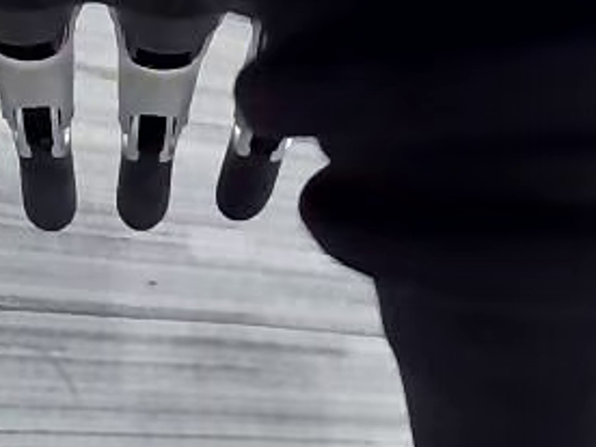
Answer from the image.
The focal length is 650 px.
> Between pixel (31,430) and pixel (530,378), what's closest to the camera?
pixel (530,378)
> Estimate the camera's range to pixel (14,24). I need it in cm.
around 9.6 centimetres
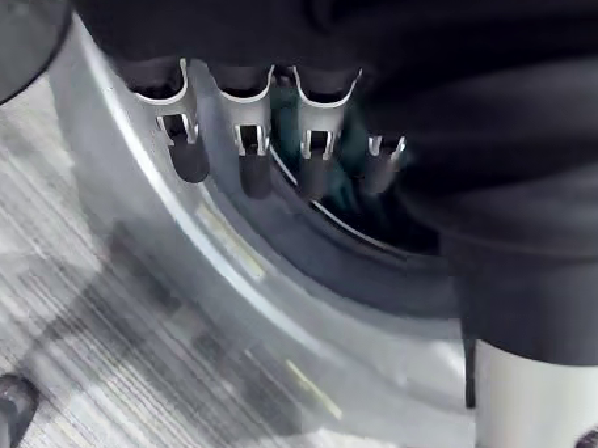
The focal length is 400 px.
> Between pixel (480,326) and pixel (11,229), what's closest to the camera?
pixel (480,326)
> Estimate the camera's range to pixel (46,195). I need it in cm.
around 58.6 centimetres
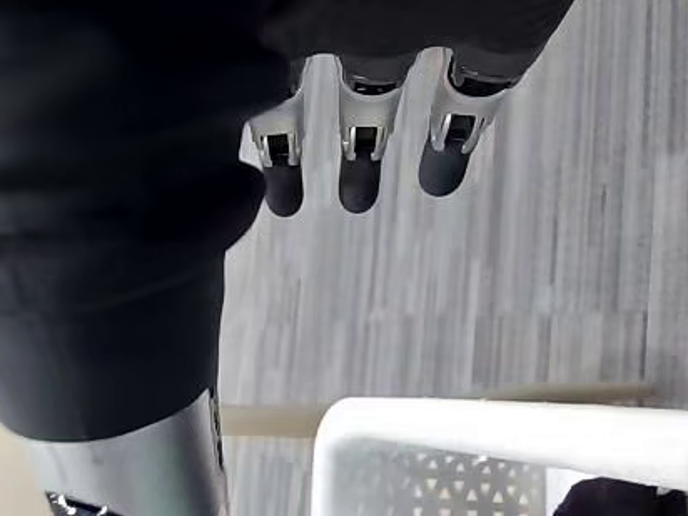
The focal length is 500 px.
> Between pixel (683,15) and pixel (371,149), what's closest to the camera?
pixel (371,149)
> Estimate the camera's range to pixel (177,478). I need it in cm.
around 6.4 centimetres
